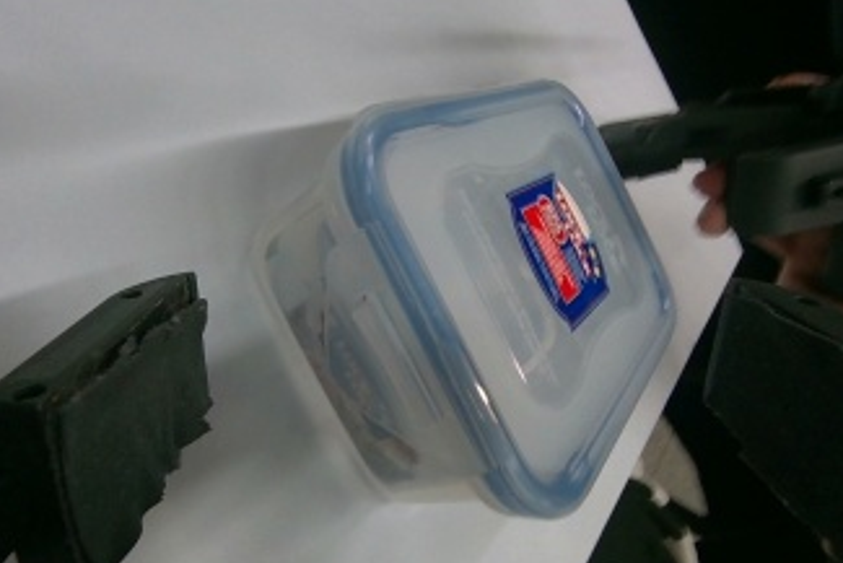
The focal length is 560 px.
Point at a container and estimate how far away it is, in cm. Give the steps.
Pixel: (463, 281)
Opposite edges: (380, 106), (573, 506)
Apparent size = sqrt((573 - 380)**2 + (506 - 106)**2) = 444 px
Actual size ~ 9.2 cm
Depth = focal length * actual size / apparent size = 560 * 9.2 / 444 = 11.6 cm
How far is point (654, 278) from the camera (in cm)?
18.9
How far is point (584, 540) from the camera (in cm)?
19.9
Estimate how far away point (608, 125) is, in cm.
22.2
